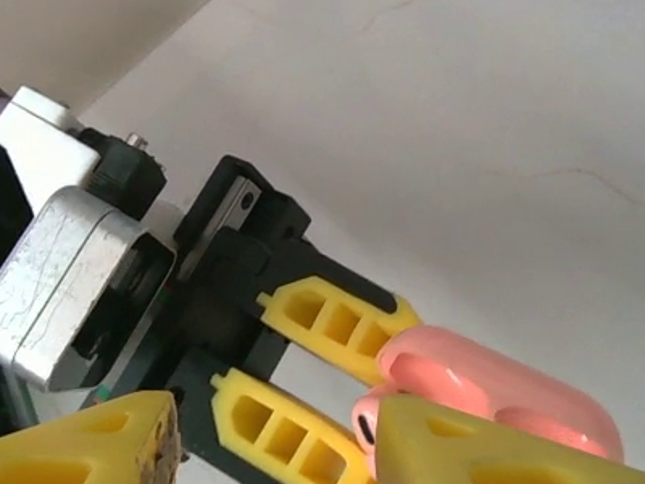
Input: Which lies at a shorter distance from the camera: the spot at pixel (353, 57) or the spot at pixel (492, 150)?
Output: spot at pixel (492, 150)
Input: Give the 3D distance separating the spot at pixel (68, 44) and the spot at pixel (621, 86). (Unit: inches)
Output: 20.9
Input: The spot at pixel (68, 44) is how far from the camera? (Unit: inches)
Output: 25.5
